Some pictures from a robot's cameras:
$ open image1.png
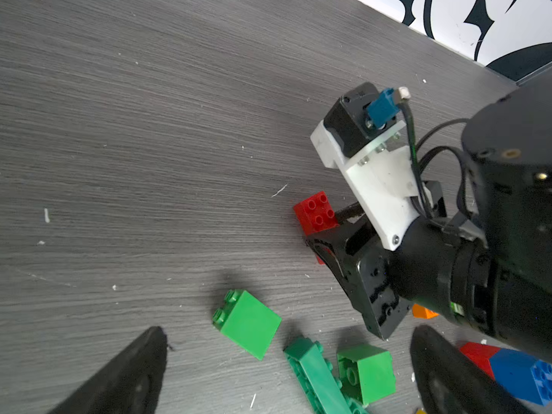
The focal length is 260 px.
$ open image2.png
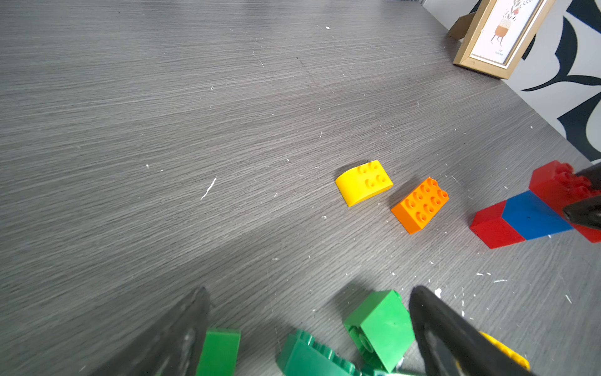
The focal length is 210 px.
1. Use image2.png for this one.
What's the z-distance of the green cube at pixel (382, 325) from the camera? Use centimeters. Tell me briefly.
Looks like 15 cm.
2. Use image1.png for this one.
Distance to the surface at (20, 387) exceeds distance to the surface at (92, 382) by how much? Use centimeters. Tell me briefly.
It's 10 cm farther away.
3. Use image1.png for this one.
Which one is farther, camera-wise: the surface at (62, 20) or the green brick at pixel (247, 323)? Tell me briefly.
It would be the surface at (62, 20).
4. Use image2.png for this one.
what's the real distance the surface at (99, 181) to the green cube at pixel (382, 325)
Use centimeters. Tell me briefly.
~25 cm
